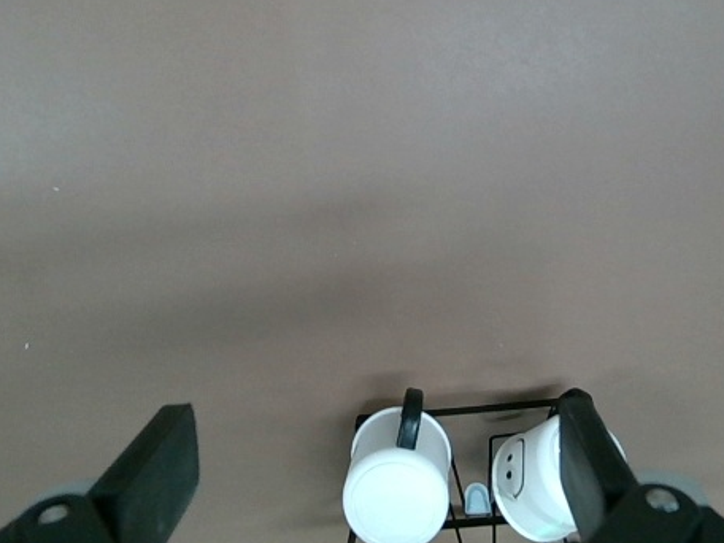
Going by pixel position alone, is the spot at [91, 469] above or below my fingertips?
below
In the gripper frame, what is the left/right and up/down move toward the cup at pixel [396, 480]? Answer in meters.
0.005 m left, then 0.209 m down
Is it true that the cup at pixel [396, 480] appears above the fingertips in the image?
no
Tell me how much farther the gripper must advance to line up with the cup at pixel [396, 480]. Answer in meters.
0.301 m
